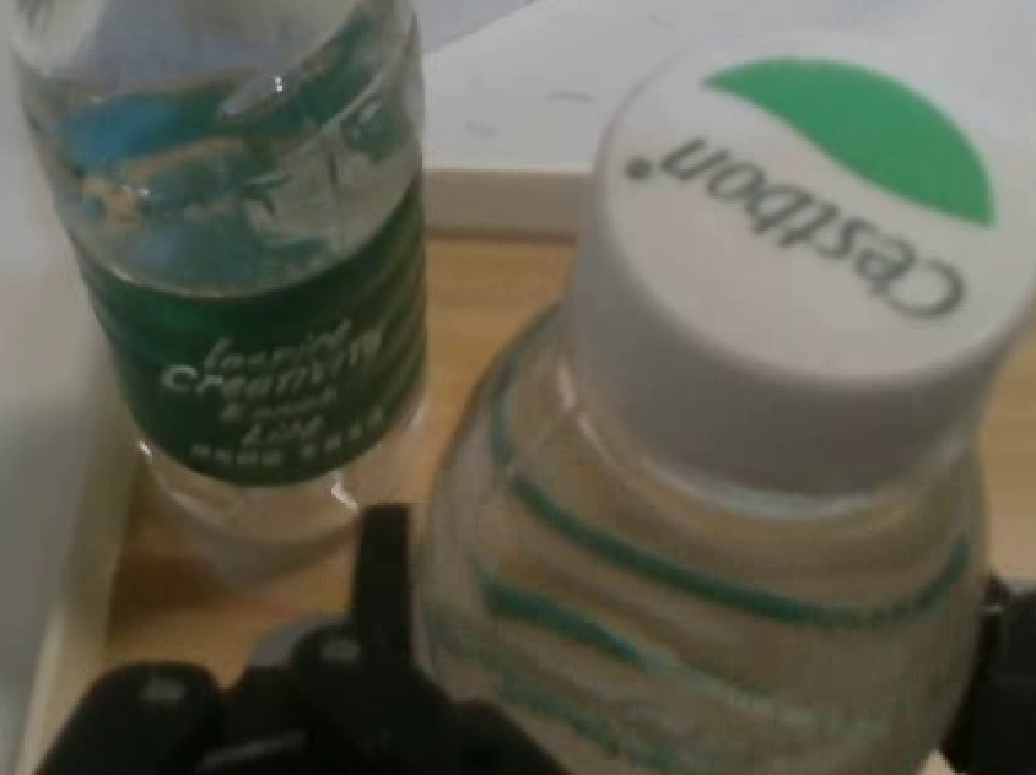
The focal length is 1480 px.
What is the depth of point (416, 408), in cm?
28.8
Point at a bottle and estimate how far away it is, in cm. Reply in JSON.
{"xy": [217, 45], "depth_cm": 18.8}
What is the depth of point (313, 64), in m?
0.197
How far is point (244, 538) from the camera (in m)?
0.288
